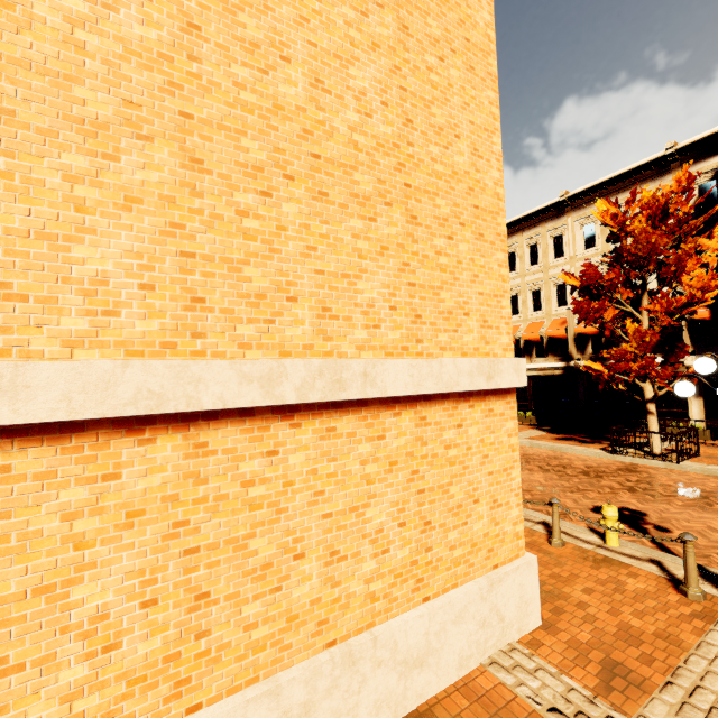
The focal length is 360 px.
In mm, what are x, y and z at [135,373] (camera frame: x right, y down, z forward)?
(-1587, 99, 2545)

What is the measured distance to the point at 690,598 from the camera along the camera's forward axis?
511cm

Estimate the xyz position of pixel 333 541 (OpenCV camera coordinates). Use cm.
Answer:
(-24, 171, 338)

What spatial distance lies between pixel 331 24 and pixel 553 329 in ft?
69.7

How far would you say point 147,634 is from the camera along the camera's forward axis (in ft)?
8.45

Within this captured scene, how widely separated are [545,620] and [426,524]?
2572 millimetres

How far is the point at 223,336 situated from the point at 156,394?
0.68 metres

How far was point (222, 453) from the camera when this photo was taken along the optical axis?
291 cm

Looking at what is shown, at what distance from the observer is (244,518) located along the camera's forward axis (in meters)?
2.97

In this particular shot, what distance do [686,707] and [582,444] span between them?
46.0 ft

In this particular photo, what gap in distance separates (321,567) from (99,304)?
2.84 m

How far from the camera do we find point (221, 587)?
112 inches

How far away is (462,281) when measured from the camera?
178 inches

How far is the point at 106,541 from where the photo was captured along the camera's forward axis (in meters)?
2.48

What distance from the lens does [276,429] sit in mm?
3158

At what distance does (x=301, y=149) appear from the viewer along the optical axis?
3451 millimetres

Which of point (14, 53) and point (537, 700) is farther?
point (537, 700)

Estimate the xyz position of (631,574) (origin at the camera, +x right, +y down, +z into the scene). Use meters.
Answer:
(4.40, 3.49, 5.80)

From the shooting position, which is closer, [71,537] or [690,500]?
[71,537]

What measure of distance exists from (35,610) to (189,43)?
4.32 meters

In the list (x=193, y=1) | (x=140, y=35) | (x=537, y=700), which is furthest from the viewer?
(x=537, y=700)

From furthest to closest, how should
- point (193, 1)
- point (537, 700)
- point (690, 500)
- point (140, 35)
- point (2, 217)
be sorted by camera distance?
point (690, 500)
point (537, 700)
point (193, 1)
point (140, 35)
point (2, 217)

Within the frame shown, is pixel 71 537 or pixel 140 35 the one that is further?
pixel 140 35
